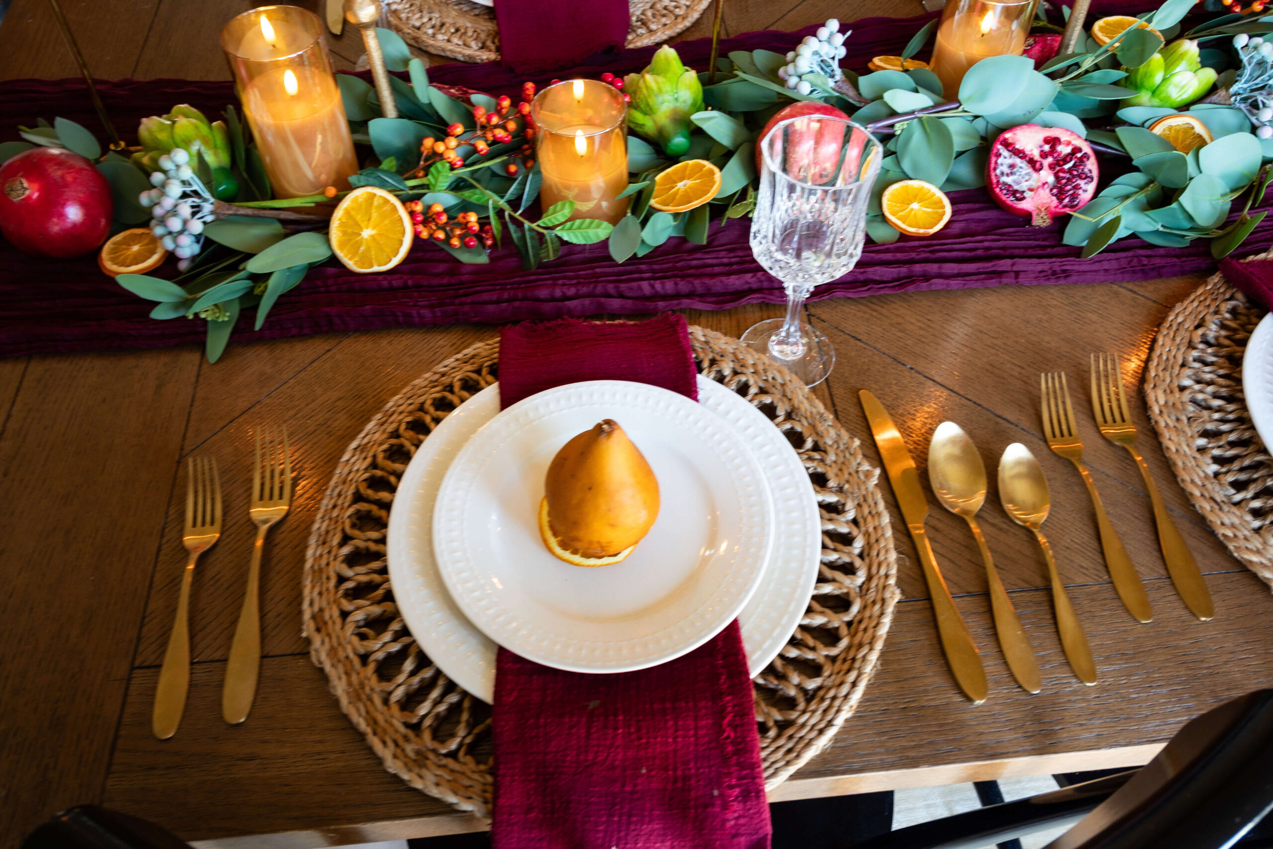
What is the distance between the camera and the gold dinner fork at (250, 613)? Measure in centimetres. A rough figure will do. Number only.
=> 57
What is the distance between the camera and the gold spoon at (964, 501)? Measure in centimetres. A rough figure will do. Number only.
=> 62
What is the distance between the camera and the crystal wine glass? Measure in centimetres. A rough figure will do. Number only.
=> 68
What is the distance between the camera and the round woven placemat at (456, 719)? Measure in centimetres. A rough figure will do. Number only.
=> 54
